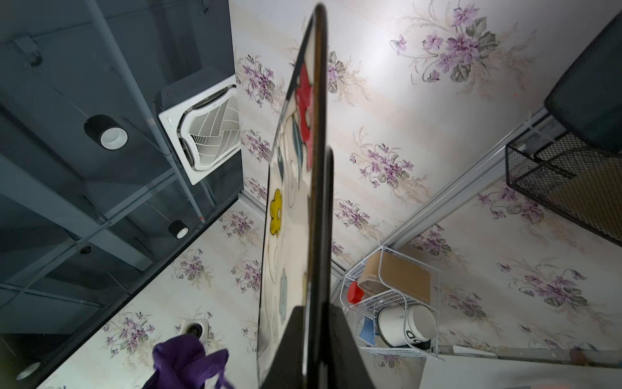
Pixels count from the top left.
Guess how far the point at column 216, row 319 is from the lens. Estimated at 29.4 inches.
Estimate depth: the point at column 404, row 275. The depth is 20.3 inches.
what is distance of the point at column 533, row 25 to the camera I'd estimate 9.7 inches.
